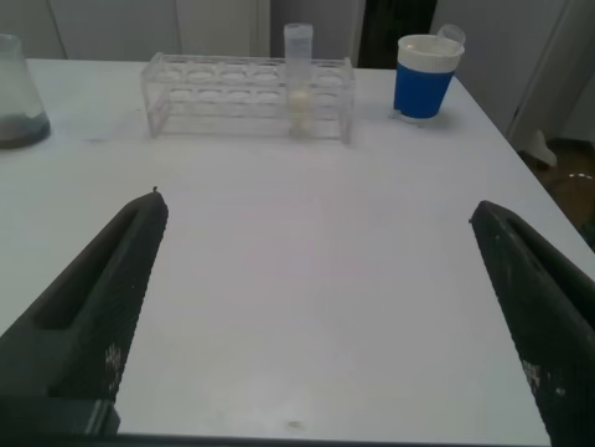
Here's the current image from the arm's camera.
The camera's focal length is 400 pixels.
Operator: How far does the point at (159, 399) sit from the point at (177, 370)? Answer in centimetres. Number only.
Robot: 2.0
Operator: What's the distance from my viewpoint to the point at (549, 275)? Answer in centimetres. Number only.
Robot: 9.1
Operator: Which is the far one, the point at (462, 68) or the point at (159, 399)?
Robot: point at (462, 68)
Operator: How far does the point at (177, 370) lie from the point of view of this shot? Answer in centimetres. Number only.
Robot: 25.7
